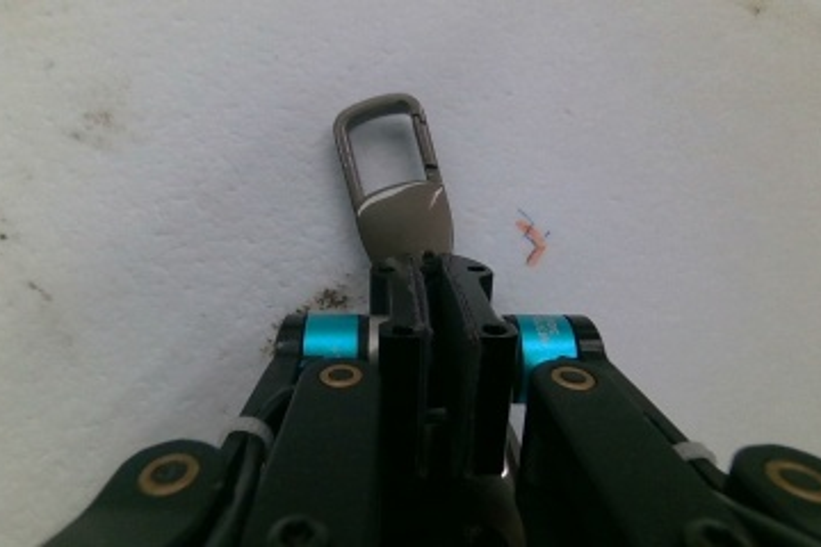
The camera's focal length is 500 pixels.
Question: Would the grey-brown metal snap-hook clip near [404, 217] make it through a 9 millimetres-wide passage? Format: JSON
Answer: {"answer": false}

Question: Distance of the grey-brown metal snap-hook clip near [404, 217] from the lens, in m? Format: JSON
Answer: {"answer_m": 0.10}

